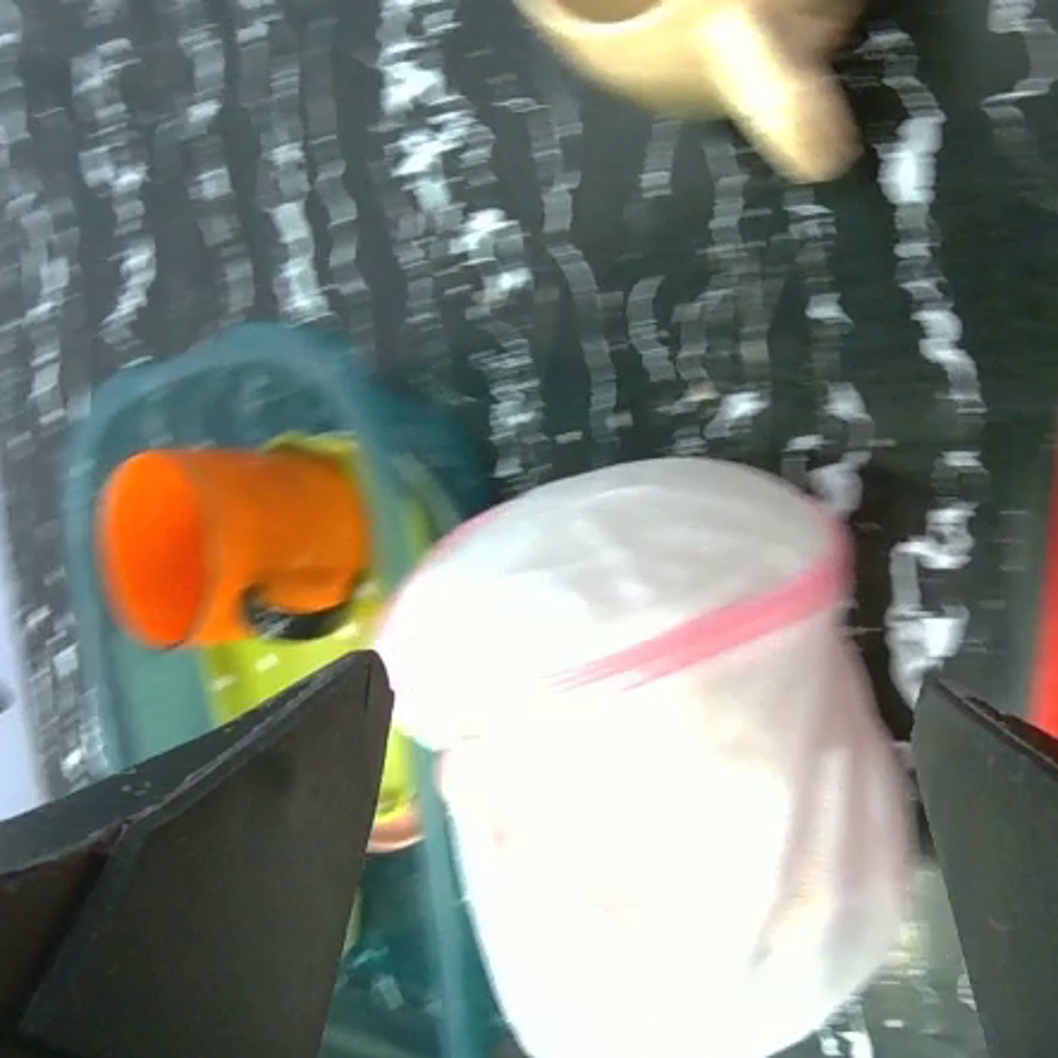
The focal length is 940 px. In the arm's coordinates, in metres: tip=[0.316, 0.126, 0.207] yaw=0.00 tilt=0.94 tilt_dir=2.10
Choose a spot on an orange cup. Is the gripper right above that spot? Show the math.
Orange cup: pixel (242, 550)
Where the gripper would land: (980, 581)
Offset right in the picture ~ -0.270 m
Offset up in the picture ~ 0.007 m
Picture right, in the arm's axes = (cos(yaw), sin(yaw)) = (cos(0.00), sin(0.00)) = (1.000, 0.000)
Picture up, in the arm's axes = (-sin(yaw), cos(yaw)) = (0.000, 1.000)
Move = offset right * picture right + offset up * picture up = -0.270 * (1.000, 0.000) + 0.007 * (0.000, 1.000) = (-0.270, 0.007) m
Target = tip + move = (0.316, 0.126) + (-0.270, 0.007) = (0.046, 0.133) m
Distance to move = sqrt((-0.270)**2 + 0.007**2) = 0.270 m
Lined up (within 0.02 m)? 0.270 >= 0.02, so no
